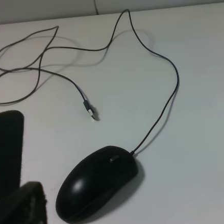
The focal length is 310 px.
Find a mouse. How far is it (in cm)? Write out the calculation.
Pixel: (97, 182)
Opposite edges: (58, 214), (127, 151)
Size in pixels = sqrt((127 - 58)**2 + (214 - 151)**2) = 93 px
Actual size ~ 11.0 cm
Distance = focal length * actual size / size in pixels = 310 * 11.0 / 93 = 36.7 cm
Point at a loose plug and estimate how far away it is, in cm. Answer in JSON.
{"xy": [92, 112], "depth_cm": 47.2}
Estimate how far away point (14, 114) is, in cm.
48.6
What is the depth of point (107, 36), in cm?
60.6
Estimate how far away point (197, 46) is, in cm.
57.7
